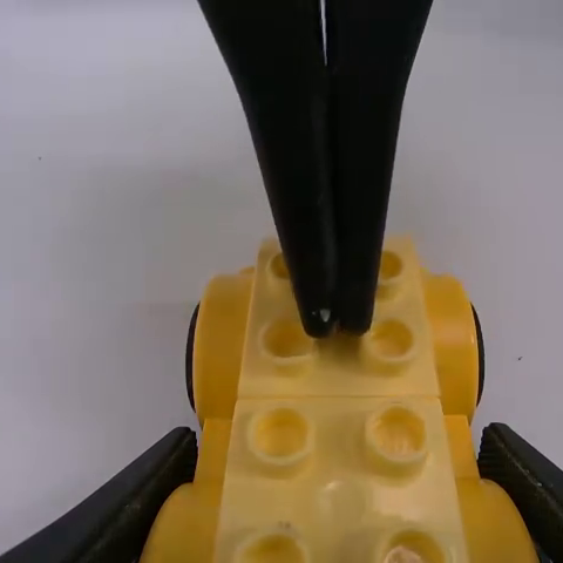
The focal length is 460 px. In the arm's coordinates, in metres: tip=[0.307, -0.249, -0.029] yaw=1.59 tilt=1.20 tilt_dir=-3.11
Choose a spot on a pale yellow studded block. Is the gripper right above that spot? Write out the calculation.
Pale yellow studded block: pixel (334, 480)
Going straight down, the gripper lands at: (343, 452)
Error right in the image ≈ 0.000 m
Error up in the image ≈ -0.017 m
Image right, in the arm's axes = (cos(yaw), sin(yaw)) = (cos(1.59), sin(1.59)) = (-0.019, 1.000)
Image up, in the arm's axes = (-sin(yaw), cos(yaw)) = (-1.000, -0.019)
Move = error right × image right + error up × image up = 0.000 × (-0.019, 1.000) + (-0.017) × (-1.000, -0.019) = (0.017, 0.000) m
Target = tip + move = (0.307, -0.249) + (0.017, 0.000) = (0.324, -0.249) m
Length of the move = √(0.017² + 0.000²) = 0.017 m
Lined up (within 0.02 m)? 0.017 < 0.02, so yes
